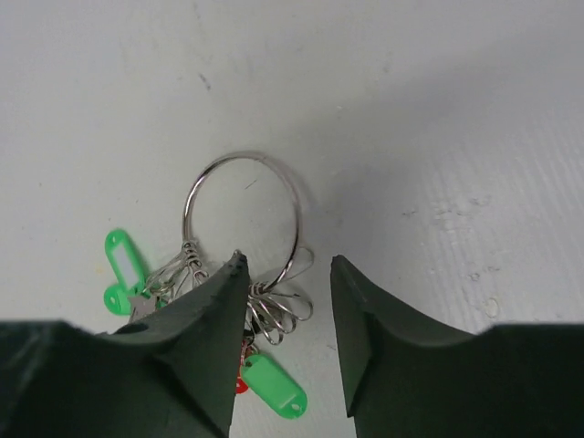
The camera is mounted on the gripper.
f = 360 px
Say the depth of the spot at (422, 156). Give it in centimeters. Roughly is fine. approx. 18 cm
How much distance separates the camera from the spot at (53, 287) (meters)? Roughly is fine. approx. 0.26 m
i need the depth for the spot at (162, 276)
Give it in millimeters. approx. 235 mm
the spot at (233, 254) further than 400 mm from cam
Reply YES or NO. NO
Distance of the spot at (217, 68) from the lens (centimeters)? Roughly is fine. approx. 21 cm
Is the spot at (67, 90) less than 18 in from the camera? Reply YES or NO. YES
